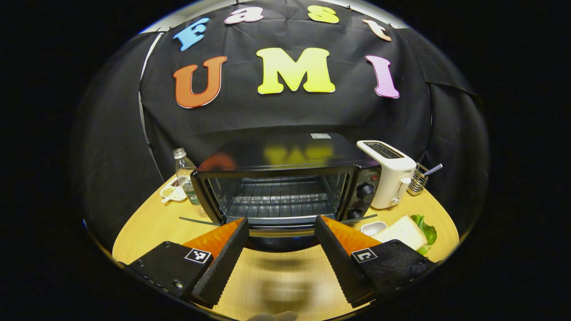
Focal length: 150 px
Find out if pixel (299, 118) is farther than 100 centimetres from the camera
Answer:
No
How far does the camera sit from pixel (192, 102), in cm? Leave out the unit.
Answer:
51.1
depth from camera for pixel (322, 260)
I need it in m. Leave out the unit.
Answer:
0.212
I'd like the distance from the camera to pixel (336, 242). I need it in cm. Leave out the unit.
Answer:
8.9
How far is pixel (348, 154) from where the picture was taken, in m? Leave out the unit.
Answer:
0.230
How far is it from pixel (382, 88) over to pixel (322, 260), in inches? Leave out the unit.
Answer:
32.3
